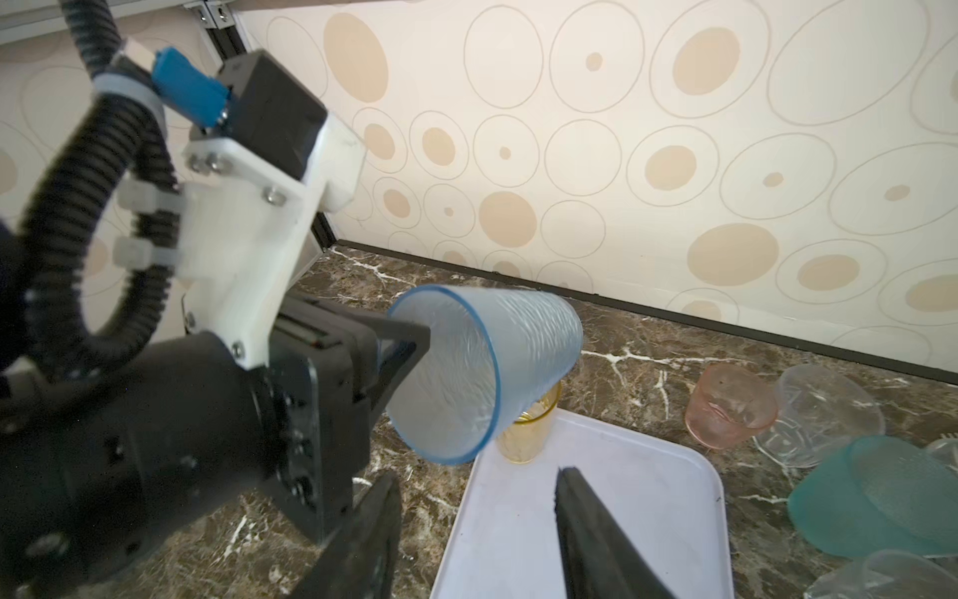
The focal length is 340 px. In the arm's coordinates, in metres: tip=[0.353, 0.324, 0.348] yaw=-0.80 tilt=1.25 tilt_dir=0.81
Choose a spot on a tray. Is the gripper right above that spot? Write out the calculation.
Tray: pixel (656, 485)
Spot straight below the gripper: below the picture
Error right in the picture ~ 0.172 m
Error up in the picture ~ 0.095 m
Picture right, in the arm's axes = (cos(yaw), sin(yaw)) = (cos(-0.80), sin(-0.80)) = (0.697, -0.717)
Picture up, in the arm's axes = (-sin(yaw), cos(yaw)) = (0.717, 0.697)
Move = error right * picture right + error up * picture up = 0.172 * (0.697, -0.717) + 0.095 * (0.717, 0.697) = (0.188, -0.057) m
Target = tip + move = (0.353, 0.324) + (0.188, -0.057) = (0.541, 0.267) m
Distance to move = sqrt(0.188**2 + (-0.057)**2) = 0.196 m
Lined up (within 0.02 m)? 0.196 >= 0.02, so no
